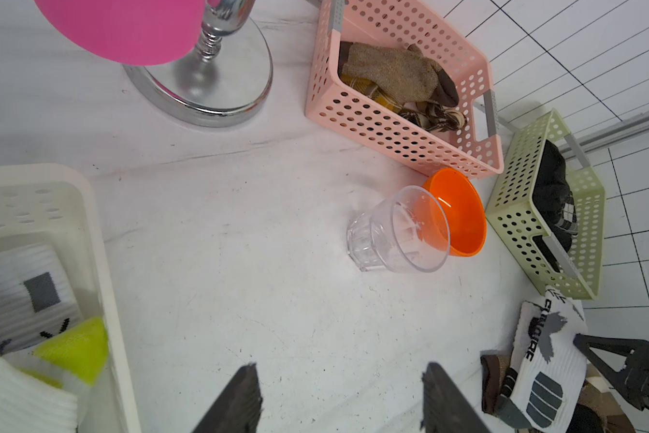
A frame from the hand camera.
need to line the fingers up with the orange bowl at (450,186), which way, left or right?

Right.

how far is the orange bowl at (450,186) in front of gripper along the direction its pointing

34.6 centimeters.

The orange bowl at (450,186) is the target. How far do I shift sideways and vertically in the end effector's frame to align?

16.9 centimeters to the right, then 11.0 centimeters down.

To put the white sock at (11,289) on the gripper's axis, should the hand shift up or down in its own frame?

Down.

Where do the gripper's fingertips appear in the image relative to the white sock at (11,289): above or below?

Below.

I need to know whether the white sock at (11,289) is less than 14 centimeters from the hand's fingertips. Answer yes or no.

No.

